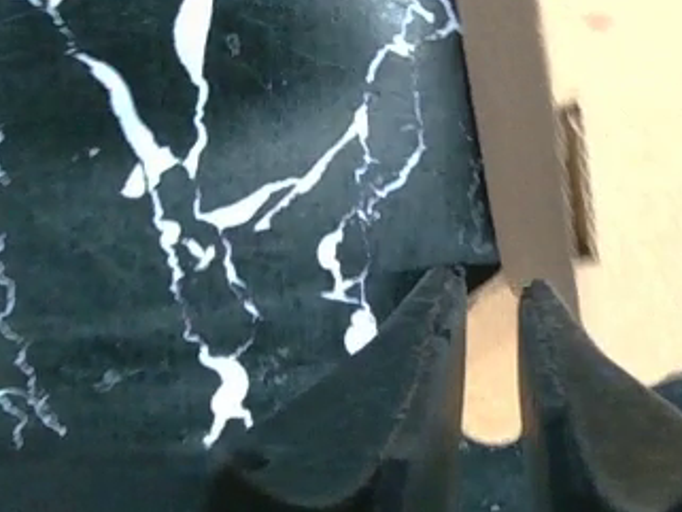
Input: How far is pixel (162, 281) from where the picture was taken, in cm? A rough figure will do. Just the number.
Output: 21
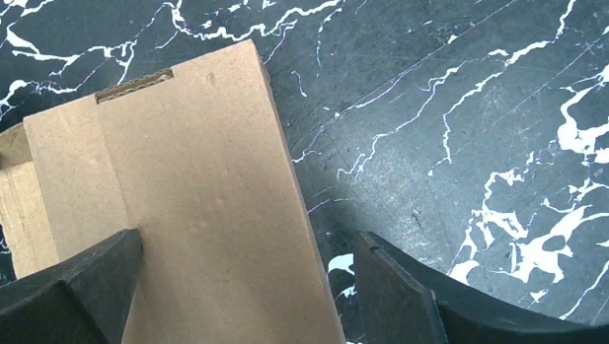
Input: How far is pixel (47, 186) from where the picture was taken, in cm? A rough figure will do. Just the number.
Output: 15
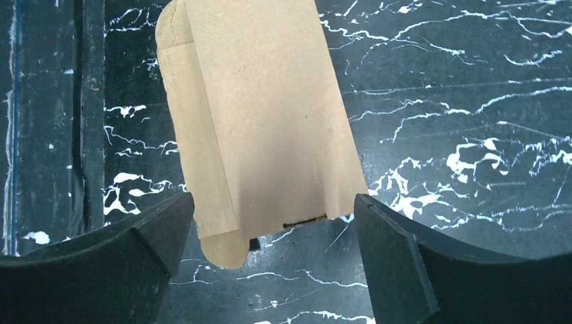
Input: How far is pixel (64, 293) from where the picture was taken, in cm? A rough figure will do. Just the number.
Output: 6
